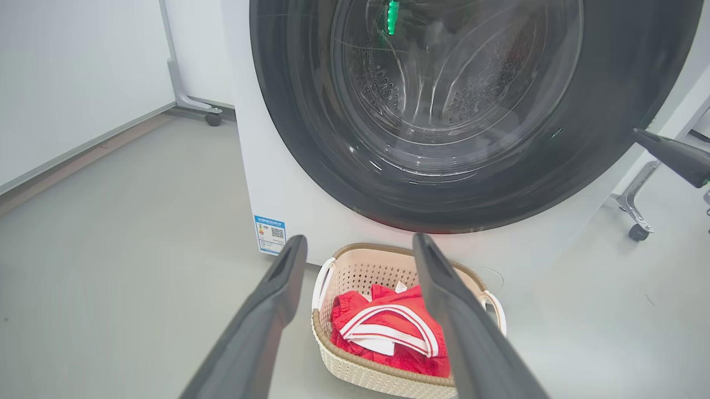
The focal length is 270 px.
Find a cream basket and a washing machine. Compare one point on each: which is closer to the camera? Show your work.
Cream basket: at (363, 265), depth ≈ 52.2 cm
Washing machine: at (440, 114), depth ≈ 41.1 cm
Depths: 41.1 < 52.2
Closer: washing machine
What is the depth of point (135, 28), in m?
0.80
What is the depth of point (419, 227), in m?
0.44
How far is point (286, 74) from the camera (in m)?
0.36
